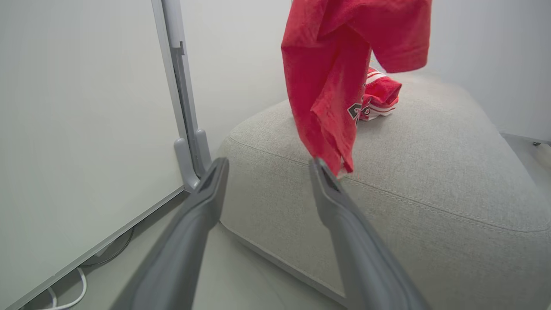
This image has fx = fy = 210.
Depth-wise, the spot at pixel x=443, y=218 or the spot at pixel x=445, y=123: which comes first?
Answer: the spot at pixel x=443, y=218
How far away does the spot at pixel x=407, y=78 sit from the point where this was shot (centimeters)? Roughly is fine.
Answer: 80 cm
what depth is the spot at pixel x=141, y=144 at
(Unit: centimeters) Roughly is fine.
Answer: 53 cm
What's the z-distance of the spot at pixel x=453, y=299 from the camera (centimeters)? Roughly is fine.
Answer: 25 cm
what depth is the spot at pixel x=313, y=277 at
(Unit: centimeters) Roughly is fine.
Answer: 38 cm
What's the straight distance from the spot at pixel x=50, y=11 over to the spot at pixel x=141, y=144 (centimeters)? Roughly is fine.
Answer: 30 cm
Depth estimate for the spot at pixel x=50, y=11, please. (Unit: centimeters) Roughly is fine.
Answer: 33 cm
